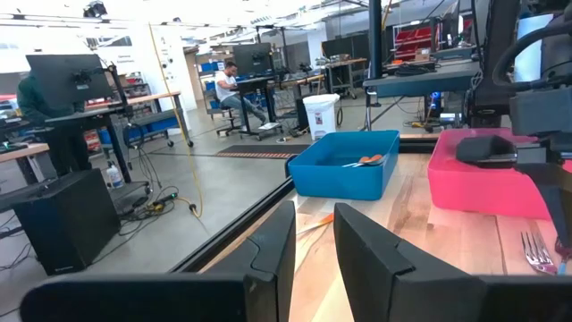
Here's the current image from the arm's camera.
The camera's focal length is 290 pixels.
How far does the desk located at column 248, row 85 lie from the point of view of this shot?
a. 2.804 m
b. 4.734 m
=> b
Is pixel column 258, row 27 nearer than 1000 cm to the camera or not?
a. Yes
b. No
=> a
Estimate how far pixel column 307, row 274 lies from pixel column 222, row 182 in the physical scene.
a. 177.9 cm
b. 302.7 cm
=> b
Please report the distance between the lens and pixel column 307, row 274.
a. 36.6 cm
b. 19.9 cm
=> a
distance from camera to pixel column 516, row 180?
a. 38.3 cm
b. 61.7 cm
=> a
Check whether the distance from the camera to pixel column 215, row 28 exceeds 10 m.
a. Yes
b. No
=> b
